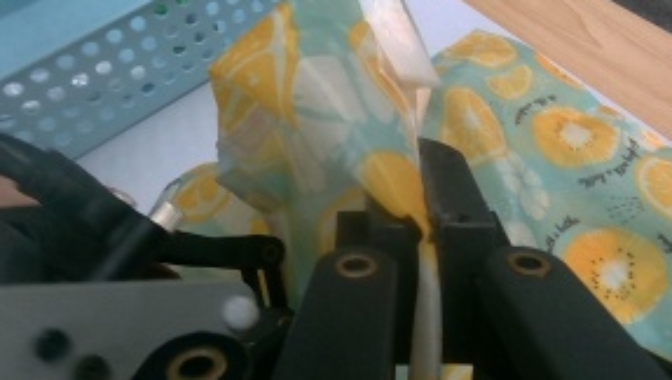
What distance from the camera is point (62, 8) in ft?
1.41

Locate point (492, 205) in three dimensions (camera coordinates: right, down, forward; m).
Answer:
(0.079, 0.007, 0.254)

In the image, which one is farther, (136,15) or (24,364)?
(136,15)

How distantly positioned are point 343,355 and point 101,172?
315 mm

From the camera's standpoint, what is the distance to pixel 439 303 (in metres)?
0.08

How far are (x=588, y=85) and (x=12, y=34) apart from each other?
446 millimetres

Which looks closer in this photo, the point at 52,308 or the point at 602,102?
the point at 52,308

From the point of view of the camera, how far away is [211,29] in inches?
12.95

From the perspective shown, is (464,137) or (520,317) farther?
(464,137)

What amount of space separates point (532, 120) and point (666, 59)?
0.14 metres

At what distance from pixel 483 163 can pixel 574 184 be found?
5.1cm

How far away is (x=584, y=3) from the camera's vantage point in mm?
376

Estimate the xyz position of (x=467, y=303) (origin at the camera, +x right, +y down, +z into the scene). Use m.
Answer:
(0.020, 0.017, 0.079)

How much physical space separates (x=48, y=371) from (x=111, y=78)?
0.26m

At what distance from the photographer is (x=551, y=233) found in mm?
251

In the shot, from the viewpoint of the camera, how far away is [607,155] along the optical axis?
0.879 feet

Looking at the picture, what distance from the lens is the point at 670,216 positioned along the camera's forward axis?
243 millimetres

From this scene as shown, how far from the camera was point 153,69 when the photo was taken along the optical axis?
32.3 centimetres

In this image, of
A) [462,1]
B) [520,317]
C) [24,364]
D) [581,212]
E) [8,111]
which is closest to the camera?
[520,317]

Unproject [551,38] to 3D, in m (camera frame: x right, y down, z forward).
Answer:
(0.159, -0.112, 0.360)

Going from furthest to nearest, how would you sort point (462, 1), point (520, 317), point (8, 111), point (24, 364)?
point (462, 1), point (8, 111), point (24, 364), point (520, 317)

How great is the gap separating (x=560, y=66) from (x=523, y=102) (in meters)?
0.05

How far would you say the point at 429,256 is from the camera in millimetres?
81
